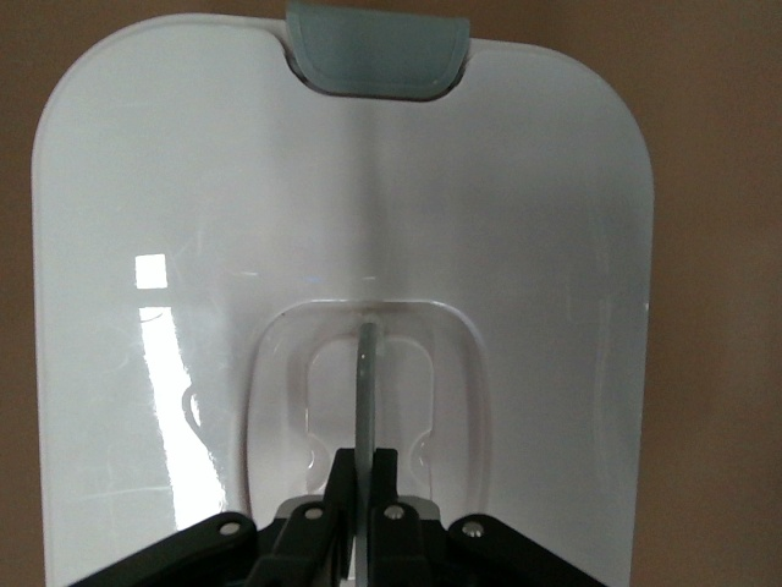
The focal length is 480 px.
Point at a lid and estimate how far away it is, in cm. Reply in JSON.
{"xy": [342, 220], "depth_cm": 18.8}
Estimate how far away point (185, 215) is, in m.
0.18
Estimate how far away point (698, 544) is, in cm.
41.8
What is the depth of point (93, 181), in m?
0.17
